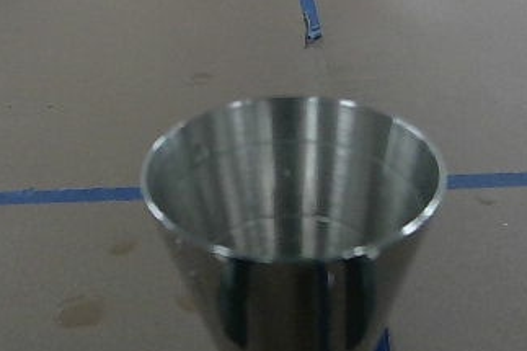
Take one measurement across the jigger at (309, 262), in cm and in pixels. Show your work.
True size ≈ 5.6 cm
Endpoints: (202, 315), (440, 200)
Size in the image = √((440 - 202)² + (315 - 200)²) = 264 px
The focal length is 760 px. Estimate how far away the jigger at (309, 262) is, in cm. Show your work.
Depth = focal length · true size / size in the image = 760 · 5.6 / 264 = 16.1 cm
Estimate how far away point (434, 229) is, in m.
0.29
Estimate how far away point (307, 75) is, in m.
0.42
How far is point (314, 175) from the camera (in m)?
0.17
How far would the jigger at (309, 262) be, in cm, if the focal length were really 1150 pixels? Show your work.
Depth = focal length · true size / size in the image = 1150 · 5.6 / 264 = 24.4 cm
